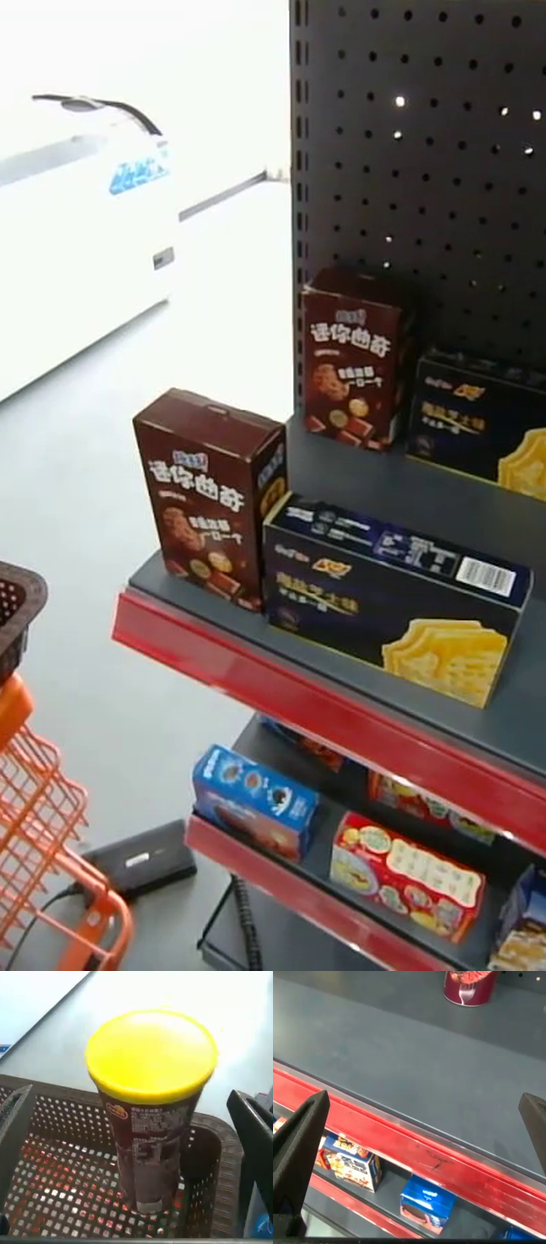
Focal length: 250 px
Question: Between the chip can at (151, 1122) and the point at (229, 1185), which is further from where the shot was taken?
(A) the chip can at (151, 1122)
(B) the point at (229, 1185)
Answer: B

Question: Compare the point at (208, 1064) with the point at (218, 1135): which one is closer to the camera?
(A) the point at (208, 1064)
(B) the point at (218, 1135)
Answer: A

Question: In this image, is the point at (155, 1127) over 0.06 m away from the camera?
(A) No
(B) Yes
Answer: B

